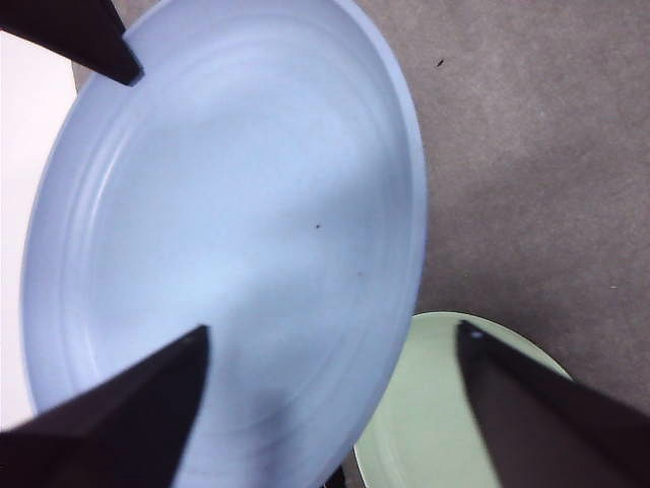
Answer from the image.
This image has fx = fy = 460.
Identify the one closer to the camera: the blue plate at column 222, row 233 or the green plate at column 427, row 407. Looking at the blue plate at column 222, row 233 and the green plate at column 427, row 407, the camera sits closer to the blue plate.
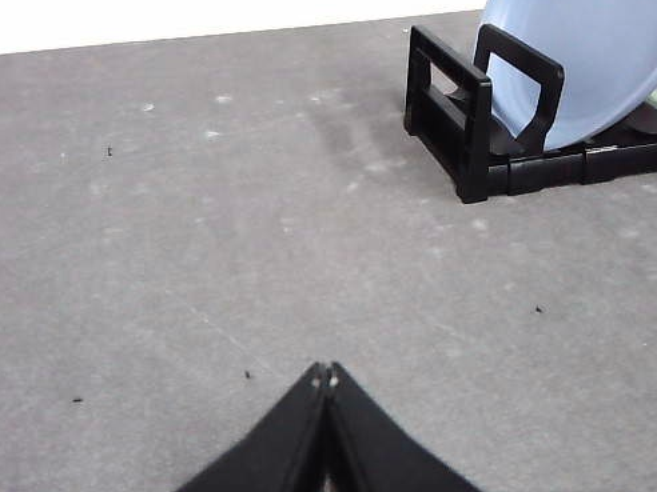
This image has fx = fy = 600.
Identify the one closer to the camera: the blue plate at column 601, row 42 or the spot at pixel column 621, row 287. Looking at the blue plate at column 601, row 42 and the spot at pixel column 621, row 287, the camera sits closer to the spot at pixel column 621, row 287.
